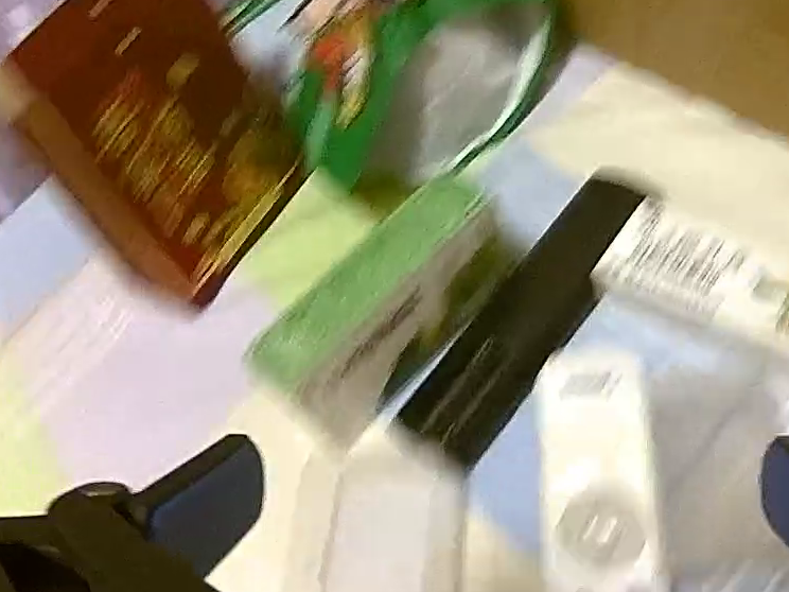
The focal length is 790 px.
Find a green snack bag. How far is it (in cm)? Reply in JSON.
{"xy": [417, 70], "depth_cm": 35.5}
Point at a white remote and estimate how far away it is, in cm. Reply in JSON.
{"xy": [606, 568], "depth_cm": 24.3}
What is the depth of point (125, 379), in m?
0.354
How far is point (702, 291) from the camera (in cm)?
28.6
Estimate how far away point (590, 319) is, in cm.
31.8
